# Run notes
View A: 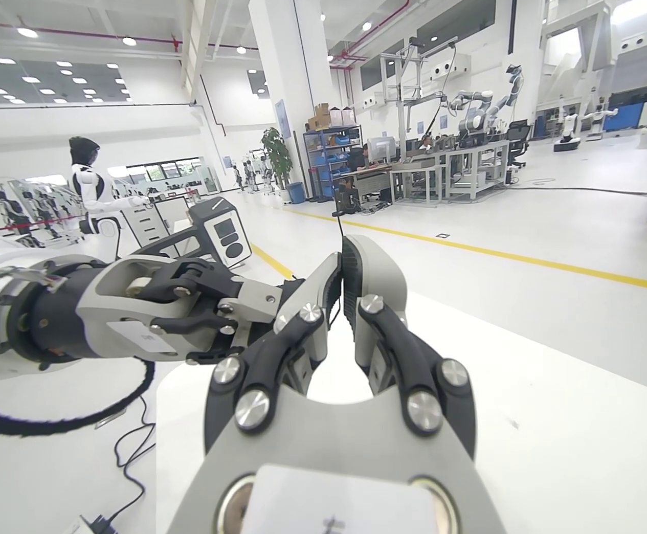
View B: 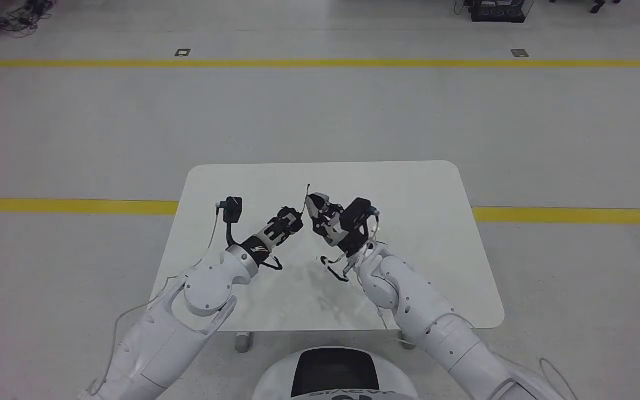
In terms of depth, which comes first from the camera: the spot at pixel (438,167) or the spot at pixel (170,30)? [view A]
The spot at pixel (438,167) is in front.
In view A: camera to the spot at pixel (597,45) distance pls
I'd say 3.8 m.
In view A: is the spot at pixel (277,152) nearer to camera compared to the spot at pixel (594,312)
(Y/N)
N
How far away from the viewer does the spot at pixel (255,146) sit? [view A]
Around 6.6 m.
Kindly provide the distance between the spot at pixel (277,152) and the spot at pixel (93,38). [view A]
~4.9 m
